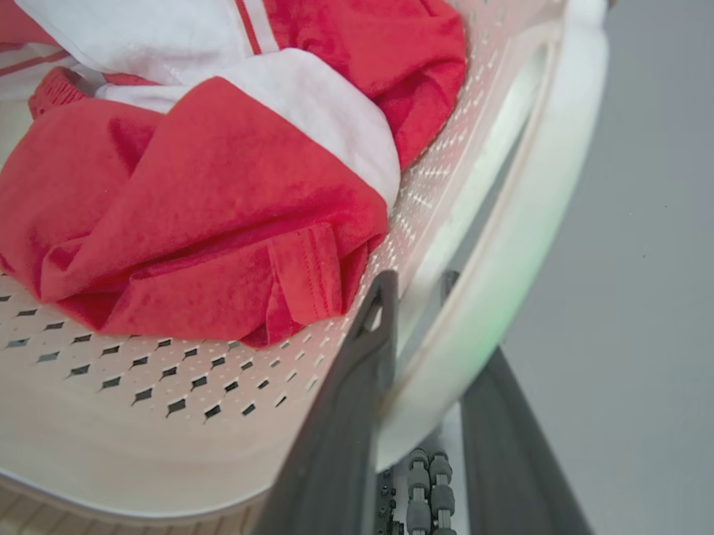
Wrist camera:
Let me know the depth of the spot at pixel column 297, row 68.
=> About 7.1 in.
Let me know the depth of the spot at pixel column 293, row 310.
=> About 6.9 in.
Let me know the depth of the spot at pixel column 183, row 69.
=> About 8.1 in.
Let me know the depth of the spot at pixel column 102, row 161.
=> About 7.1 in.
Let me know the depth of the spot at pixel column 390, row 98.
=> About 7.7 in.
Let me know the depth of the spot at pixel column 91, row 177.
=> About 7.1 in.
